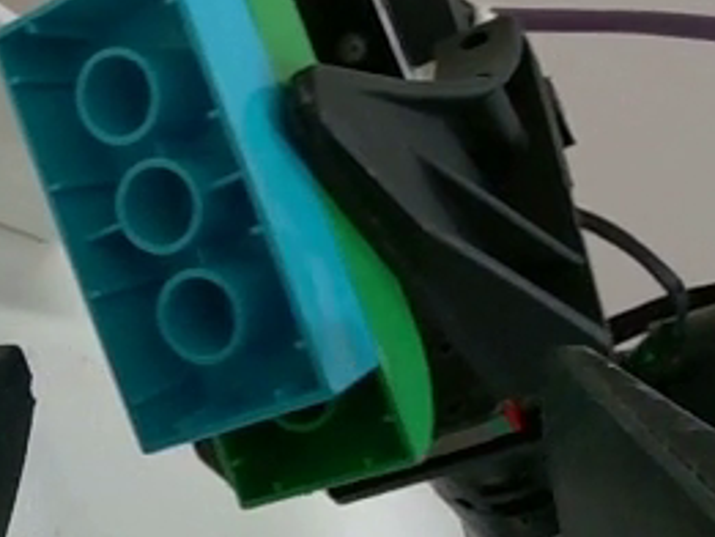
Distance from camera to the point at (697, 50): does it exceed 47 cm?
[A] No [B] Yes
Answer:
B
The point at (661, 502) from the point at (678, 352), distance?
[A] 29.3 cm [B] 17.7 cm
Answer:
B
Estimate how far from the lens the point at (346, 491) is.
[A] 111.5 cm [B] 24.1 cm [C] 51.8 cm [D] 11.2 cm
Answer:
B
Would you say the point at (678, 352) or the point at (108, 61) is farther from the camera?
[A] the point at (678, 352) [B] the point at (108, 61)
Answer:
A
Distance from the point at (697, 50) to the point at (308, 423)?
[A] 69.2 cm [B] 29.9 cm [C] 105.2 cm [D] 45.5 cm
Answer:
A
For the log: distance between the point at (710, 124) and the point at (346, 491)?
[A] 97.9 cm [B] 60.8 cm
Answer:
B
